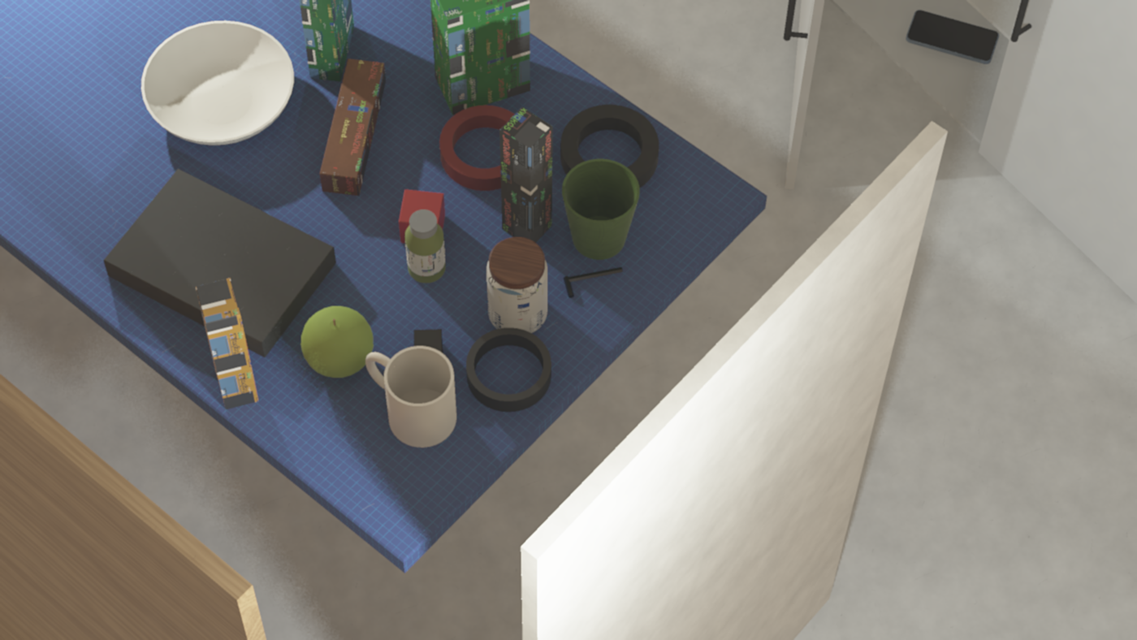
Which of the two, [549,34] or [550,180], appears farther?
[549,34]

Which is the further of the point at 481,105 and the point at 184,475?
the point at 184,475

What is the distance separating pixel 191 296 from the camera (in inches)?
100.79

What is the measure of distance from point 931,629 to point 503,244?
1135mm

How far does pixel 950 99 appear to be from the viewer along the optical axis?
380.7cm

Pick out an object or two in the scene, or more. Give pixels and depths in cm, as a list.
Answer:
- jar (517, 284): 248.4 cm
- mug (417, 394): 253.2 cm

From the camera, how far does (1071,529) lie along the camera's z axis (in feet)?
11.179

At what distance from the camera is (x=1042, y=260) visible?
143.81 inches

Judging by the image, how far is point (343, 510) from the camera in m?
2.462

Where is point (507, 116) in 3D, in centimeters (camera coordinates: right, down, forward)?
(-7.1, -23.7, 270.5)

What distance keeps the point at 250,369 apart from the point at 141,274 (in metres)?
0.199

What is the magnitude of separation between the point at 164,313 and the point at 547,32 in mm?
1438

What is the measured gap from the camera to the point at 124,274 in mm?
2584

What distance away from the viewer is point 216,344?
7.904 feet

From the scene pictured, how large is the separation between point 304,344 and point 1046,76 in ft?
4.757

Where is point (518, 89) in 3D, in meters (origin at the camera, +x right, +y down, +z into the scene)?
(-0.059, -0.272, 2.742)

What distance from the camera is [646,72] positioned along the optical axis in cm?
383.8

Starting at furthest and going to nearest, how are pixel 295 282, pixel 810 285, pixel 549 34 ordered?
1. pixel 549 34
2. pixel 295 282
3. pixel 810 285
